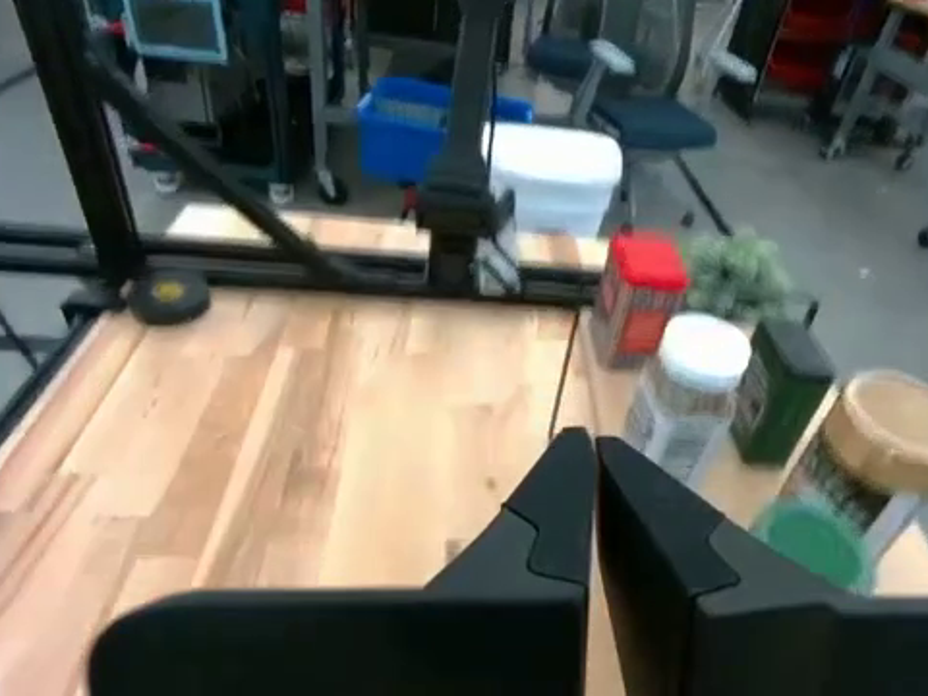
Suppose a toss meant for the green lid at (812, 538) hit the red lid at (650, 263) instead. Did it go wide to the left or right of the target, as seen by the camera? Left.
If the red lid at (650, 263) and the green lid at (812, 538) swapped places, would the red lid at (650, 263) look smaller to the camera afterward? No.
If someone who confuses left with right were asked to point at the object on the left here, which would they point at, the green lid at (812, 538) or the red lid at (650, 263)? The green lid.
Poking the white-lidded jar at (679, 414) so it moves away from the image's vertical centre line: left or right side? Left.
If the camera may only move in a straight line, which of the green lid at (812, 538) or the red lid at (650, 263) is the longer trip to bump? The red lid.
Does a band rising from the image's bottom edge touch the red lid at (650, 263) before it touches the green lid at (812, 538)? No.
